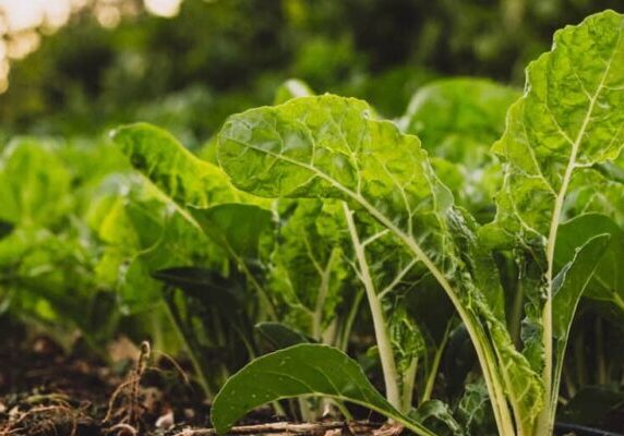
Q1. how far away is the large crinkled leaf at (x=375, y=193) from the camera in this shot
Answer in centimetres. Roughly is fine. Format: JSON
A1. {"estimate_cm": 92}

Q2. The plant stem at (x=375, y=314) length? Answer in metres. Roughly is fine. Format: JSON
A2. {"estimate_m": 0.15}

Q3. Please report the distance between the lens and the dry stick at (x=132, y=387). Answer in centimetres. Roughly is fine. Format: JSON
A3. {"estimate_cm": 108}

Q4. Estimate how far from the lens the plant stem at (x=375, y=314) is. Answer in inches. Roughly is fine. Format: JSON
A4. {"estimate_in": 38}

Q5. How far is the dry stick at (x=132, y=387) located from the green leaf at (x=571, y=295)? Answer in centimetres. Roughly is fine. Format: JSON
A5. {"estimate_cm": 36}

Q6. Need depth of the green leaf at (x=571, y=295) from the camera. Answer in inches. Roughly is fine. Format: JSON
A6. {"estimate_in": 36}

